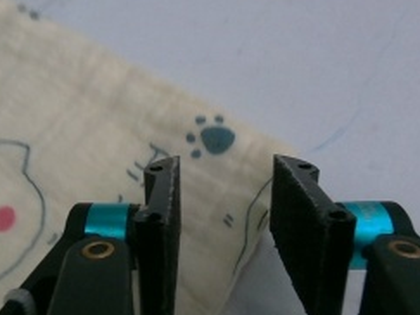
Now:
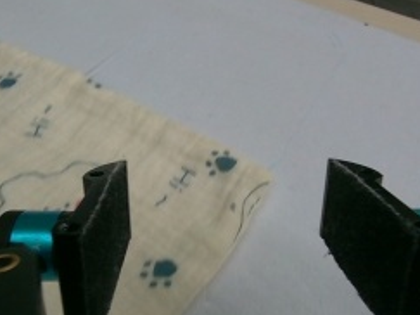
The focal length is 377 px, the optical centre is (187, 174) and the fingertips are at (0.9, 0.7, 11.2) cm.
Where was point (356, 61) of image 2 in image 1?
out of view
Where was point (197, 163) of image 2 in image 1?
[173, 137]
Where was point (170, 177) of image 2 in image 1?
[129, 162]
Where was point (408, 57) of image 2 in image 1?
out of view
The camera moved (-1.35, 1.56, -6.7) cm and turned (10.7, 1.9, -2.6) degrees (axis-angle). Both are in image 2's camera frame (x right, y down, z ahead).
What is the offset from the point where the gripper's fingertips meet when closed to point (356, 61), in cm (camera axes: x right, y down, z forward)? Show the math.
Match in image 1: out of view, so can't triangulate
Depth by eye ≈ 26.1 cm
Right of the camera = (x - centre x) × depth / focal length = (356 - 187) × 26.1 / 377 = 11.7 cm
Down from the camera = (y - centre y) × depth / focal length = (61 - 174) × 26.1 / 377 = -7.8 cm
From the fingertips = (right, down, depth) - fingertips = (11.7, -7.8, 26.1) - (0.9, 0.7, 11.2) = (10.8, -8.5, 14.9) cm
If I closed now, would that point be between the fingertips? no
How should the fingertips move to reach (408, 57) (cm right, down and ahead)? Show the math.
Match in image 1: out of view, so can't triangulate
Depth by eye ≈ 26.5 cm
Right of the camera ≈ 15.7 cm
Down from the camera ≈ -8.3 cm
From the fingertips = (right, down, depth) - fingertips = (15.7, -8.3, 26.5) - (0.9, 0.7, 11.2) = (14.8, -9.0, 15.3) cm
If I closed now, would that point be between the fingertips? no
